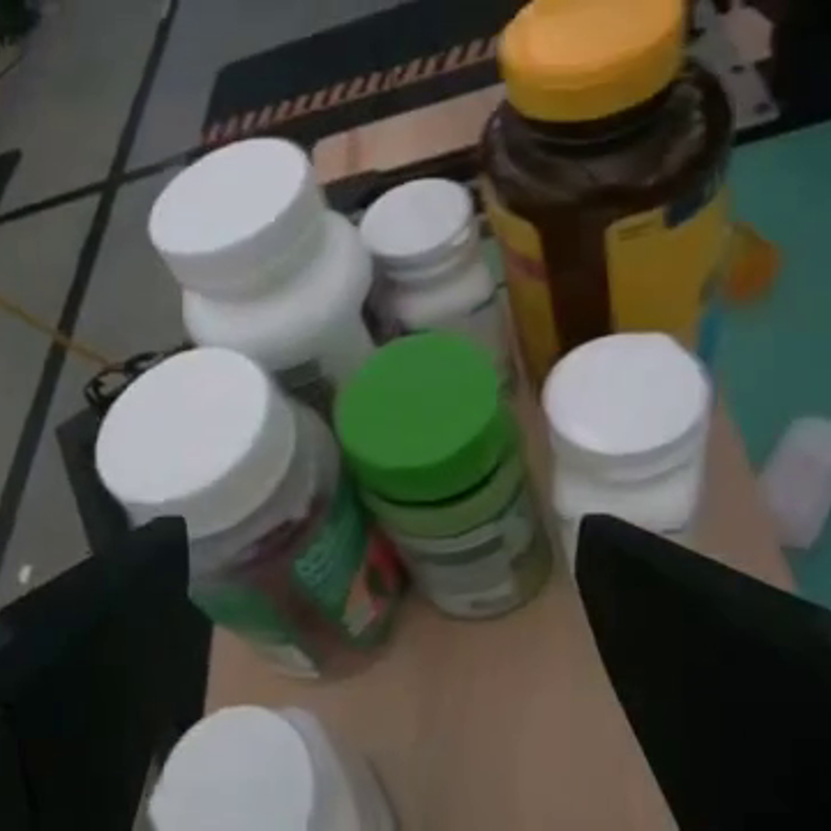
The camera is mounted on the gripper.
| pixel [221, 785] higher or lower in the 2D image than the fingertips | lower |
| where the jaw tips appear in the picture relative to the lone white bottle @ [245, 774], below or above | above |
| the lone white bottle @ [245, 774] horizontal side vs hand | left |
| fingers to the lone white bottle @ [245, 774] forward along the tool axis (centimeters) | 3.4 |
